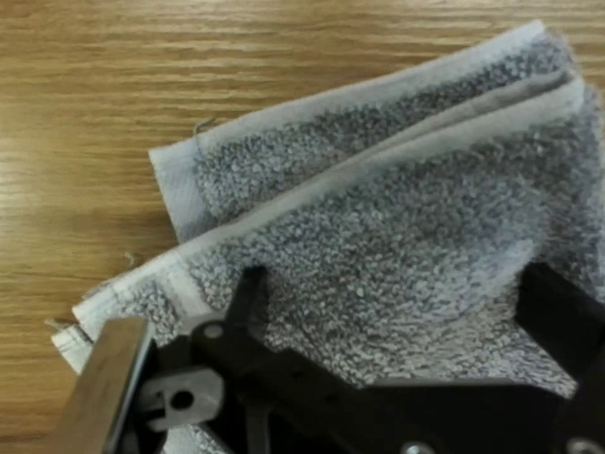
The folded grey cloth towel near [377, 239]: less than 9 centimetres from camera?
no
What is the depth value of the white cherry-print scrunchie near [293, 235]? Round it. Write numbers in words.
no white cherry-print scrunchie in this image
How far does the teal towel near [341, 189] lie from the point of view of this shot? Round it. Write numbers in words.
not in this picture
